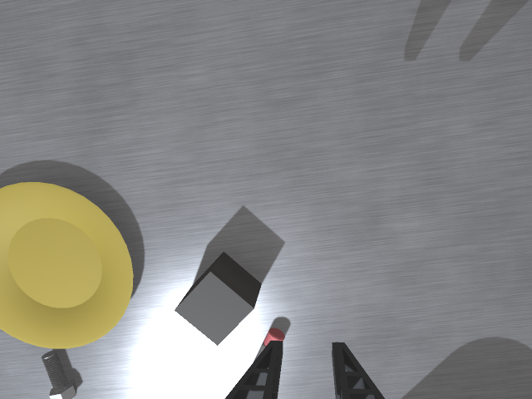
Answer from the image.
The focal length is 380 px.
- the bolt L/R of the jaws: left
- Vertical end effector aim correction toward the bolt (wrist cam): down
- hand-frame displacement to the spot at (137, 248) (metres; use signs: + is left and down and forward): +0.14, +0.00, +0.13
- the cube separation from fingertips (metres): 0.11
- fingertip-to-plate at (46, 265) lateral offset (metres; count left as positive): +0.22
